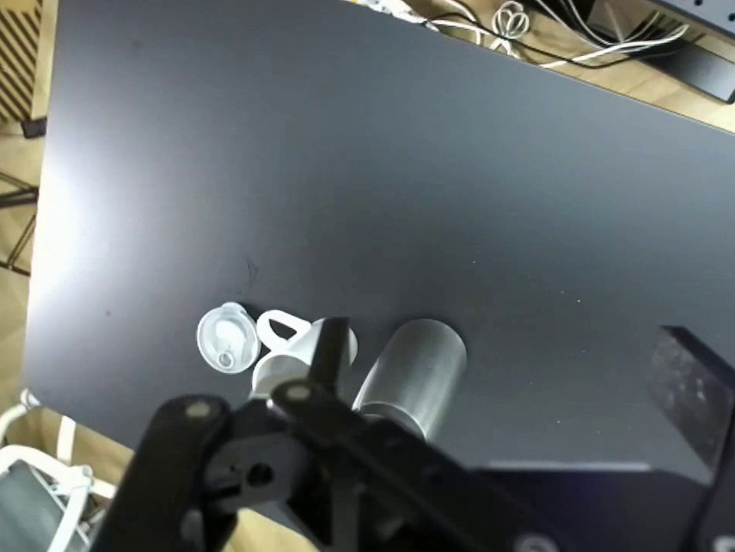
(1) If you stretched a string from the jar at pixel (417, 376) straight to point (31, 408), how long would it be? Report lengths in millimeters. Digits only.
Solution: 1857
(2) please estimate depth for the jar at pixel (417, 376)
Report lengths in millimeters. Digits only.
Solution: 543
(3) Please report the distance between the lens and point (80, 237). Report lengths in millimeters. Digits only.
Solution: 784
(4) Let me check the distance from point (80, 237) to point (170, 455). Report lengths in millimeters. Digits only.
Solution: 779
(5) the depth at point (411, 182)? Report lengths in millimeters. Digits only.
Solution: 623
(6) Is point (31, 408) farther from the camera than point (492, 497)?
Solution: Yes.
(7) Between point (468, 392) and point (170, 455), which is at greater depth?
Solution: point (468, 392)
